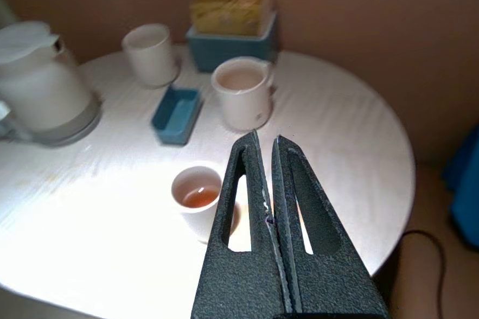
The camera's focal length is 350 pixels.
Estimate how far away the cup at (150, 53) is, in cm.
73.4
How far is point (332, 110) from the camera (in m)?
0.639
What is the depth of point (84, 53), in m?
0.947
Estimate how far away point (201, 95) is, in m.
0.709
